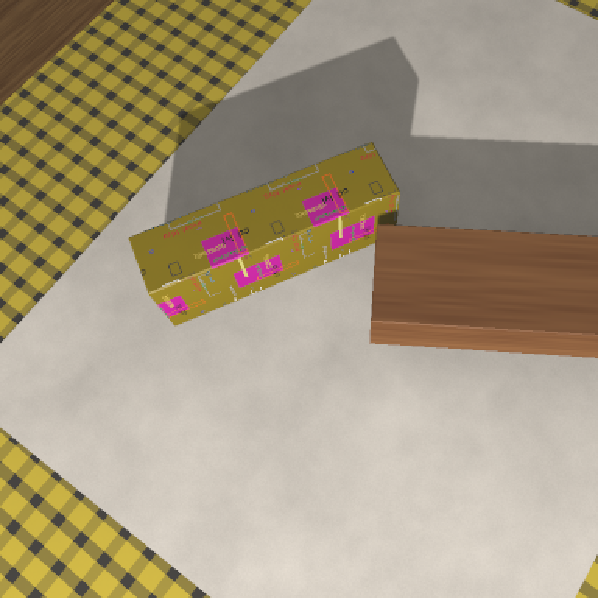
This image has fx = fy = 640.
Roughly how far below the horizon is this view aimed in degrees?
68
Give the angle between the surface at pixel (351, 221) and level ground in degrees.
90
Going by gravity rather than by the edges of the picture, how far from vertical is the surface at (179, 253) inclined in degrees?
90
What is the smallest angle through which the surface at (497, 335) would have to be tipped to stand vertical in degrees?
2
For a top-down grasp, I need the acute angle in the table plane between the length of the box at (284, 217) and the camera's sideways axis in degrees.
23
